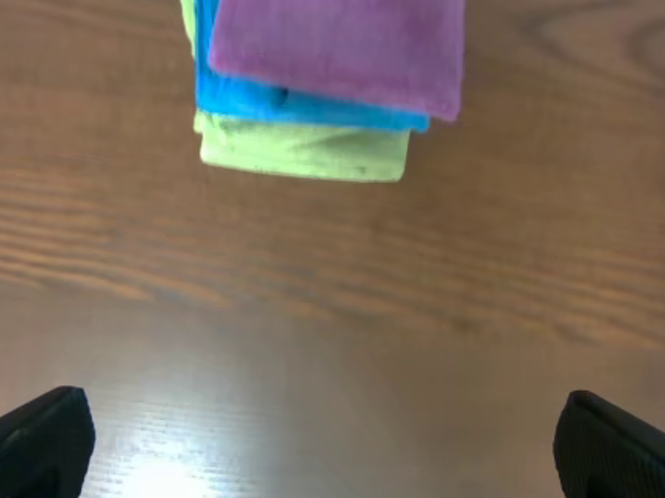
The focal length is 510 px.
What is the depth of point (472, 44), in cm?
40.3
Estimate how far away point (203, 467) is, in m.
0.356
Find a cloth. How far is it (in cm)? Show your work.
Position in the image: (341, 22)
Opposite edges: (216, 24), (464, 37)
Size in pixels = √((464 − 216)² + (37 − 24)²) = 248 px
True size ≈ 14.6 cm
Depth = focal length × true size / size in pixels = 510 × 14.6 / 248 = 30.0 cm
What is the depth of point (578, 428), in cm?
8.8
